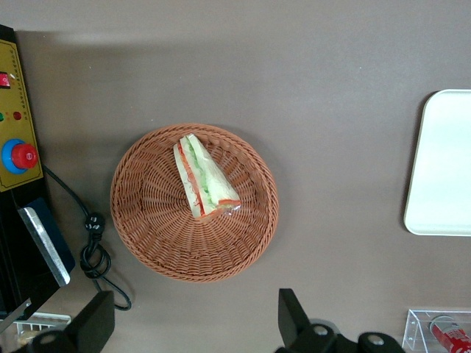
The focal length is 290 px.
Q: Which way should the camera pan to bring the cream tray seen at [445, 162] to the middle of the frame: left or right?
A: right
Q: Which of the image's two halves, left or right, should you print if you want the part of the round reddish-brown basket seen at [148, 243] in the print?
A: left
